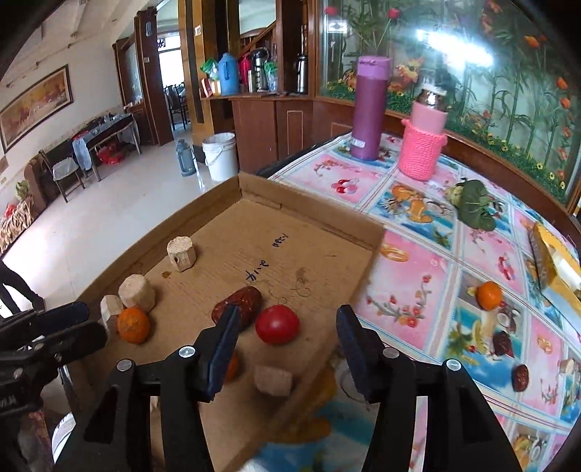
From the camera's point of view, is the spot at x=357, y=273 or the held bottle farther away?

Not in view

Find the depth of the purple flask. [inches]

About 13.1 in

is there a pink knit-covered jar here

Yes

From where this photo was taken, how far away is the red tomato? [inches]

About 6.0 in

